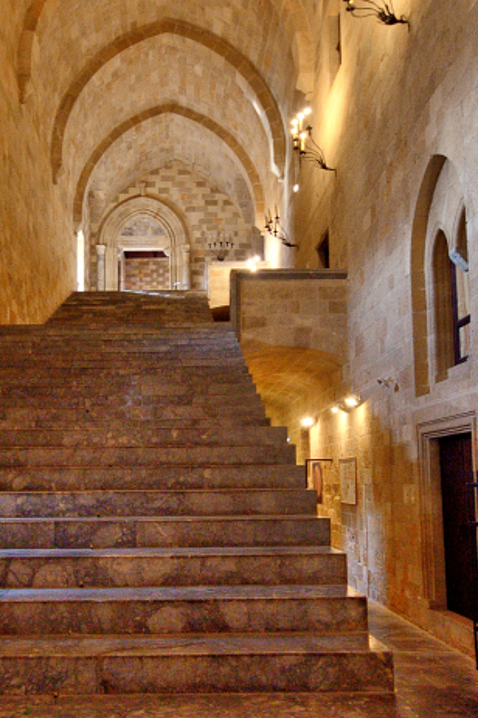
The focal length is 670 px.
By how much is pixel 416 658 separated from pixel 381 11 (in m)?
6.91

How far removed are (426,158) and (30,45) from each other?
8.50 metres

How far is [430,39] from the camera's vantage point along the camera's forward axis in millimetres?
7048

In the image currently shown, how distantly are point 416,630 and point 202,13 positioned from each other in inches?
598

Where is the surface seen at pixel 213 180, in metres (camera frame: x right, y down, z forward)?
(-1.05, -6.27, 24.96)

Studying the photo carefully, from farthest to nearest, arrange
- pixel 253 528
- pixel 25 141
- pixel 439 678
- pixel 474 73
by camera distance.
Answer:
pixel 25 141
pixel 474 73
pixel 439 678
pixel 253 528

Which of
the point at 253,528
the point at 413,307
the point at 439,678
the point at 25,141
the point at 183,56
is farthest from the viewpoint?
the point at 183,56

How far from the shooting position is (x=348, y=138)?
1061cm

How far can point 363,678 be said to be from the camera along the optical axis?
2.61 m

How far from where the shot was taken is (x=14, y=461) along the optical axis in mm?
4758

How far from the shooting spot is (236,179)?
951 inches

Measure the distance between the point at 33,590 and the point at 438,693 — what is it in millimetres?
3063

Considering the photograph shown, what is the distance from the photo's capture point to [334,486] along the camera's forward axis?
35.8 feet

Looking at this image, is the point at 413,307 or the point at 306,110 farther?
the point at 306,110

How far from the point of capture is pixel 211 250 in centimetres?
2465

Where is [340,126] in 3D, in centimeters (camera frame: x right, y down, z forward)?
(153, -357, 1116)

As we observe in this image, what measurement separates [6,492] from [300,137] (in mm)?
10143

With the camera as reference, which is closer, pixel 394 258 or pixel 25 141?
pixel 394 258

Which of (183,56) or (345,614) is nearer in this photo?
(345,614)

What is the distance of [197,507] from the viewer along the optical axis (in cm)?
421

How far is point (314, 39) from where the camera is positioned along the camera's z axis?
13.2 metres

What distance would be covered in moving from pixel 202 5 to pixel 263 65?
201 centimetres

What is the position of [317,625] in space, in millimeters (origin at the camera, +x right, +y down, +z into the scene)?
(347, 1216, 2960)
